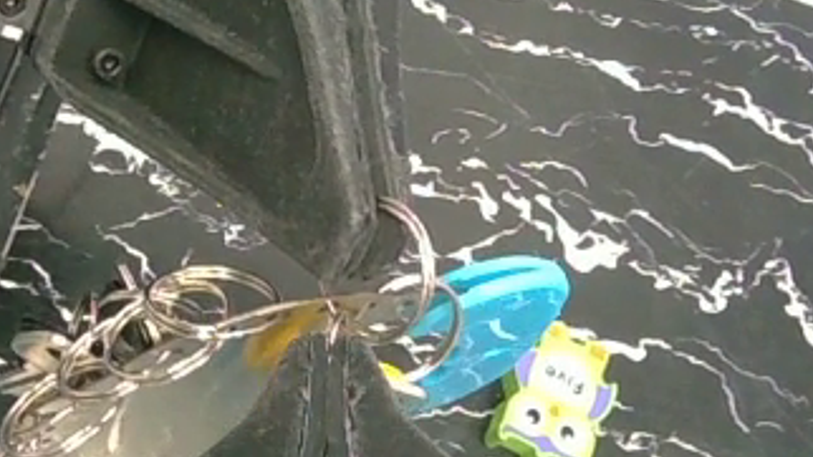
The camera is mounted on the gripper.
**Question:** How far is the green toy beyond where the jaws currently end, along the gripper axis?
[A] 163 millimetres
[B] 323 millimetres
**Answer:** A

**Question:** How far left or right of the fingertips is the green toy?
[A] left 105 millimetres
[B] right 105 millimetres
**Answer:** B

